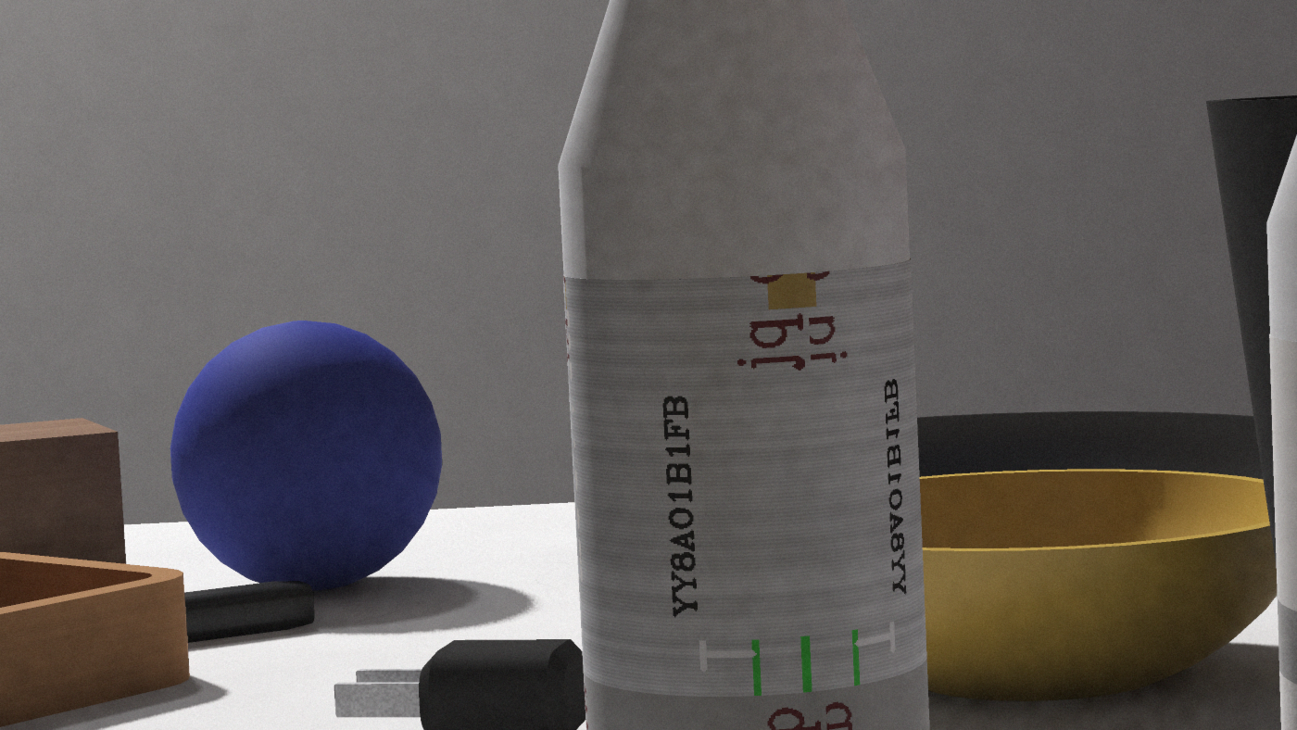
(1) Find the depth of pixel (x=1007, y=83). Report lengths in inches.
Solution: The depth of pixel (x=1007, y=83) is 143.9 inches.
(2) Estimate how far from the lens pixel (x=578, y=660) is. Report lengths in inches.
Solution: In camera coordinates, pixel (x=578, y=660) has a depth of 21.6 inches.
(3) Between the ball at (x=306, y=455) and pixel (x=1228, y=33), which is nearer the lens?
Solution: For pixel (x=1228, y=33) versus the ball at (x=306, y=455), closer to the camera is the ball at (x=306, y=455).
